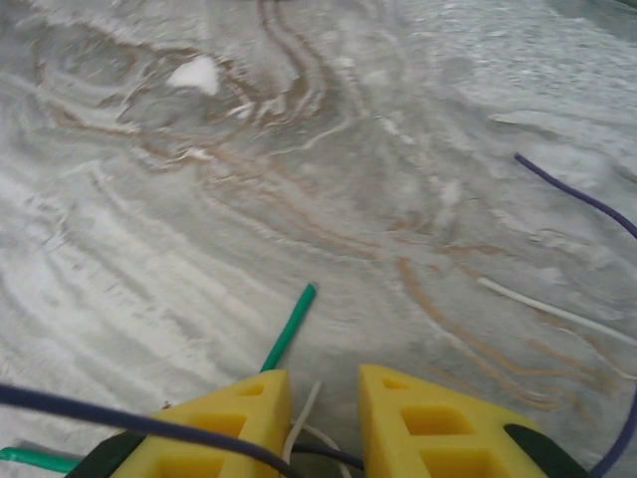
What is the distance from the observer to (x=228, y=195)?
12.6 centimetres

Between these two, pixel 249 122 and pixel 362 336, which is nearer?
pixel 362 336

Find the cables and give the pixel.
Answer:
(286,334)

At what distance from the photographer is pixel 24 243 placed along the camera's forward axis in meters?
0.126

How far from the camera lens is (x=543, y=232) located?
112 millimetres

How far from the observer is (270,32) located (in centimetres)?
15.4

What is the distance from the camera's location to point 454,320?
0.105m

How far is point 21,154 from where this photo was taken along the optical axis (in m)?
0.141

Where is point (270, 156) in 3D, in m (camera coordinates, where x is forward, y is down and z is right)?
(0.131, -0.028, -0.017)

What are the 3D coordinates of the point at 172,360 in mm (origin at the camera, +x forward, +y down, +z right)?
(108, 34, -41)

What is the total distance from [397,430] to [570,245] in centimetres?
8.1

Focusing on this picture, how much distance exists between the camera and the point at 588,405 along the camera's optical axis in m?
0.094

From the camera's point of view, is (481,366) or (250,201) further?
(250,201)

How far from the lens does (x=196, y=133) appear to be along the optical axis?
0.451ft

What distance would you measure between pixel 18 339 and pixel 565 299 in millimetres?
157

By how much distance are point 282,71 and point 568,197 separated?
106 mm

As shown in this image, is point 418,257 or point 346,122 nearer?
point 418,257

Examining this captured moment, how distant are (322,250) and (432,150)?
0.049 metres
